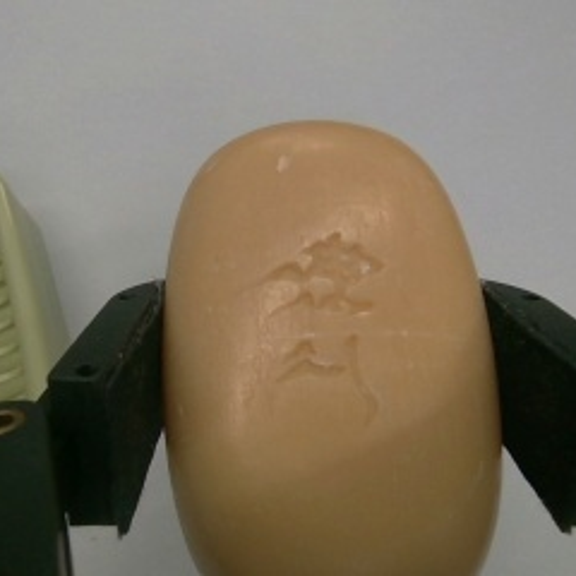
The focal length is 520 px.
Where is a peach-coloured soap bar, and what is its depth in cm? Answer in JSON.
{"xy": [332, 414], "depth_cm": 7.3}
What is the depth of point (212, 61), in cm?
27.2
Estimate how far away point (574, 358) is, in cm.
7.0
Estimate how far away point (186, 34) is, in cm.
28.3
